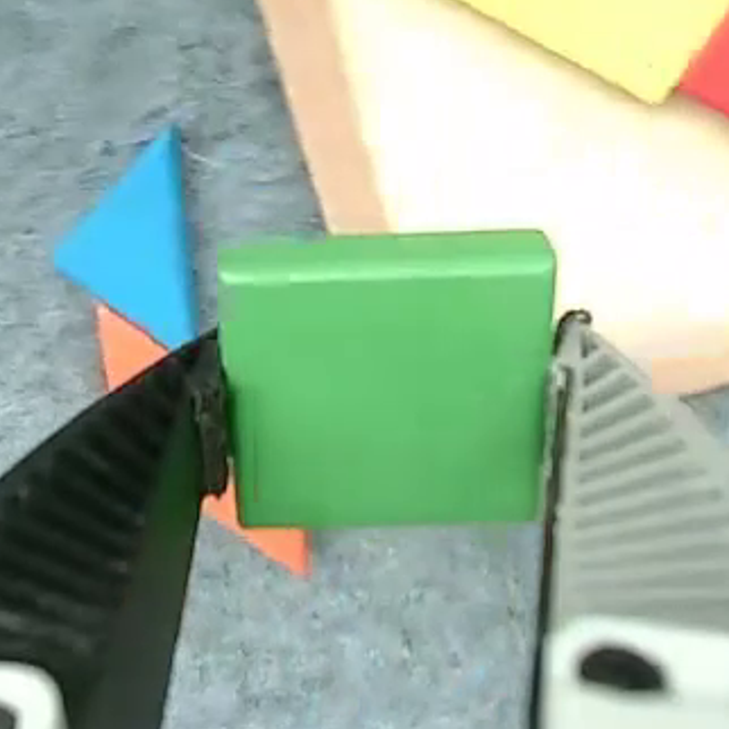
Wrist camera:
If the smooth blue triangle were pushed sideways until it fit snugly against the green square, which way would it travel in the photo, right or left? Right.
Which of the green square or the smooth blue triangle would come nearer the other if slid rightward in the camera's view? The smooth blue triangle.
Someone ordered these by distance from the lens, farthest first: the green square, then the smooth blue triangle. Is that wrong or correct? Wrong.
In a camera coordinate system whose z axis points into the scene, would the smooth blue triangle sit at a higher z than the green square? Yes.
